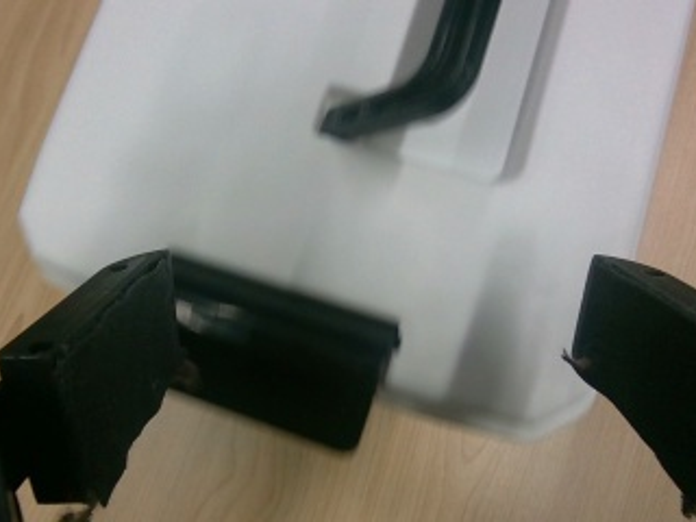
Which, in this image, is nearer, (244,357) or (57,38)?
(244,357)

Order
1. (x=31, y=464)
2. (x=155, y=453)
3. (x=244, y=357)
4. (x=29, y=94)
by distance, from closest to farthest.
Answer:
(x=31, y=464) → (x=244, y=357) → (x=155, y=453) → (x=29, y=94)

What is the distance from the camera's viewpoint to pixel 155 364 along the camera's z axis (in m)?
0.086

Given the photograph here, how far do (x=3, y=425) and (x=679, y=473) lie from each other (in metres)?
0.098

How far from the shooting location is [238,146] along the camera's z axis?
5.41 inches

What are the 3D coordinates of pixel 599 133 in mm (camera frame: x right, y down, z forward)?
(69, -35, 132)

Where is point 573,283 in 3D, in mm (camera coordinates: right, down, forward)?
(59, 6, 126)

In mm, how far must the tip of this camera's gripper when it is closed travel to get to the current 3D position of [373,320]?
12

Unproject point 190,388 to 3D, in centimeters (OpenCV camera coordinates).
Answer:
(-4.0, 3.3, 11.9)

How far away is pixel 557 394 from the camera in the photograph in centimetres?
12.2

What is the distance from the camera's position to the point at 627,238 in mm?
127

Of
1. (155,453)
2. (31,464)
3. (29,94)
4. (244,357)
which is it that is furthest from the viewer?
(29,94)

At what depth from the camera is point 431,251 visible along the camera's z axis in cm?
12.9

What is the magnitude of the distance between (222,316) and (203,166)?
46 millimetres

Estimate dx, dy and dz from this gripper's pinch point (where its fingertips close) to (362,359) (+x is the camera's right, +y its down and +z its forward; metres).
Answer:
(-0.002, 0.017, 0.004)

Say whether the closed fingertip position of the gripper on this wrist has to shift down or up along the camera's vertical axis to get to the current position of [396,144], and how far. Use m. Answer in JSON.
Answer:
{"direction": "up", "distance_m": 0.041}

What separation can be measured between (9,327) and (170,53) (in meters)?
0.237

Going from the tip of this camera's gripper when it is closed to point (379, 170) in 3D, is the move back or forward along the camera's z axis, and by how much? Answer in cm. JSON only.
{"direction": "forward", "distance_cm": 2.0}

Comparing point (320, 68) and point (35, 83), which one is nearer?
point (320, 68)

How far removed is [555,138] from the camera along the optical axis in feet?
0.434

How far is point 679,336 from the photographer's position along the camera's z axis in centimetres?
7.3

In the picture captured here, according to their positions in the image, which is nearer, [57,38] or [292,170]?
[292,170]

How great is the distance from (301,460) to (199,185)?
0.182m

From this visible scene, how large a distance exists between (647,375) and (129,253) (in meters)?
0.124

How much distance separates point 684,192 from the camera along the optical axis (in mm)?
268

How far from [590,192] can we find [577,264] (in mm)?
20

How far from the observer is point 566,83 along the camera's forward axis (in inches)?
5.32
